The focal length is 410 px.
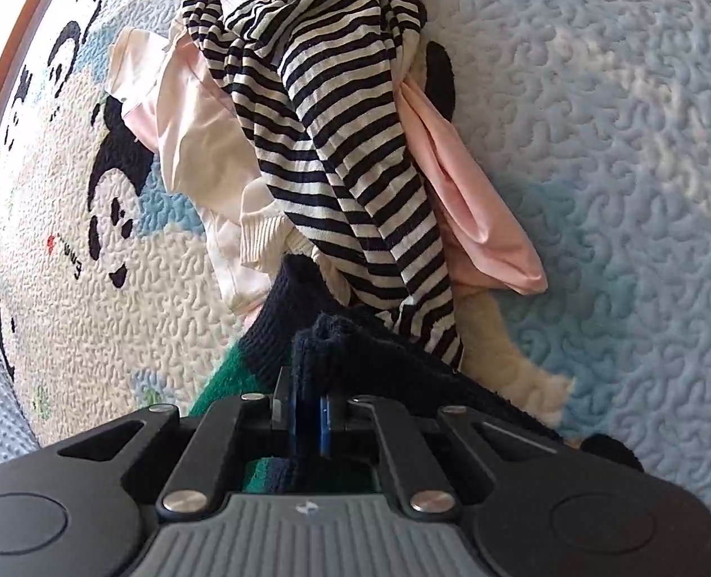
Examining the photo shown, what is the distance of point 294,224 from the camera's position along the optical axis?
24.3 cm

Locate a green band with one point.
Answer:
[226, 383]

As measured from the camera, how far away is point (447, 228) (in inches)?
8.53

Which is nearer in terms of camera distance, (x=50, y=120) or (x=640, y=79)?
(x=640, y=79)

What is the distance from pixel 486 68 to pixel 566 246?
11.4 cm

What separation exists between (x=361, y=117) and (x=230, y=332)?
19.1 centimetres

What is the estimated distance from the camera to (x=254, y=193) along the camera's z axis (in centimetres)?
26.2

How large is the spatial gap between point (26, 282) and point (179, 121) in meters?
0.479

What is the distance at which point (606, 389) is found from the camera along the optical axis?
19.4 cm

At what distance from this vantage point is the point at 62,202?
46.0 cm

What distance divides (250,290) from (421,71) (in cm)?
18.3

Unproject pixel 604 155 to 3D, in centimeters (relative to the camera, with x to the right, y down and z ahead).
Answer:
(13.7, -7.0, 19.2)

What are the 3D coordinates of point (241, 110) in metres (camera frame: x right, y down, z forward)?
(-0.073, -0.118, 0.254)

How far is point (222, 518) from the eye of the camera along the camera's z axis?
0.052 metres

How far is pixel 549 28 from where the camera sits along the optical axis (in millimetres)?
198

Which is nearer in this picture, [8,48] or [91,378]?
[91,378]

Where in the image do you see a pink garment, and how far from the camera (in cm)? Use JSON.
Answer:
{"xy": [465, 195], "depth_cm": 19.9}

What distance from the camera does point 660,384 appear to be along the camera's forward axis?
0.179 m

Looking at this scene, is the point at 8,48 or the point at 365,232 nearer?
the point at 365,232
